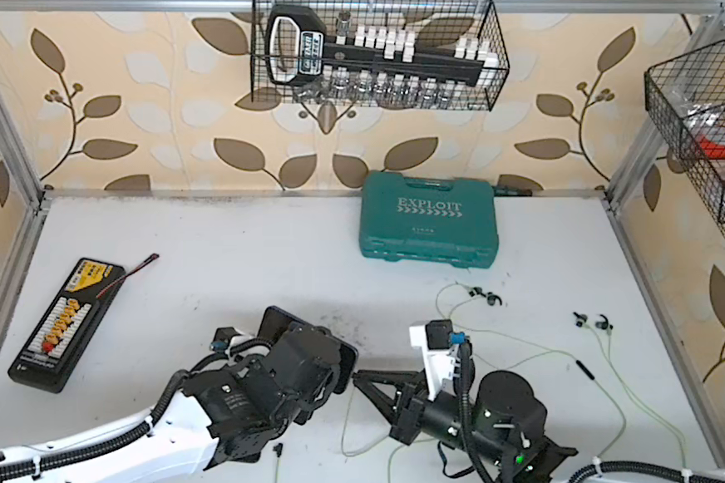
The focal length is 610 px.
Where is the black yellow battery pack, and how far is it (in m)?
(51, 354), 0.957 m
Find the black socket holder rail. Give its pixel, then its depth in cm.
(361, 61), 84.8 cm
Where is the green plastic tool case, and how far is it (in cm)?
(456, 223), 112.7 cm
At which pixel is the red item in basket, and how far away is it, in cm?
(717, 142), 82.2 cm
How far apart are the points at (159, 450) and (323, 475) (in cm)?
42.8
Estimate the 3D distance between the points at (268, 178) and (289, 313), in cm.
47.4
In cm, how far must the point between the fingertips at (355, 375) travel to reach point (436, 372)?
11.4
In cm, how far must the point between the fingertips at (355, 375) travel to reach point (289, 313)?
12.1
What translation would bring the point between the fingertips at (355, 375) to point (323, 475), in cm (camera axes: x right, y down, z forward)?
-3.8, 16.0, 7.8
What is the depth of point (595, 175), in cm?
124.2
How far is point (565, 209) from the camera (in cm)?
121.0
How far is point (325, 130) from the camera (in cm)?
116.4
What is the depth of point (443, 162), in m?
1.203
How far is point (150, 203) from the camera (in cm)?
123.3
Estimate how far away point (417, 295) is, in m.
1.090
